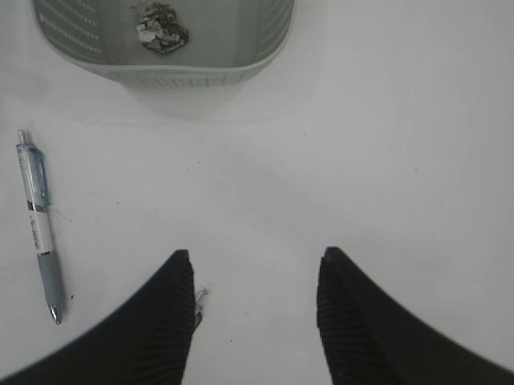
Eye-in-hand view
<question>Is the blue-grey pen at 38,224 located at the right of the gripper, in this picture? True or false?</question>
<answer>false</answer>
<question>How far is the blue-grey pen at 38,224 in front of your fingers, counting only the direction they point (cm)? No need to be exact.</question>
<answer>16 cm.</answer>
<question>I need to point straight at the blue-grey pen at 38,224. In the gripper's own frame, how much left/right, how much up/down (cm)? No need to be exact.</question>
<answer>Left by 16 cm and down by 8 cm.</answer>
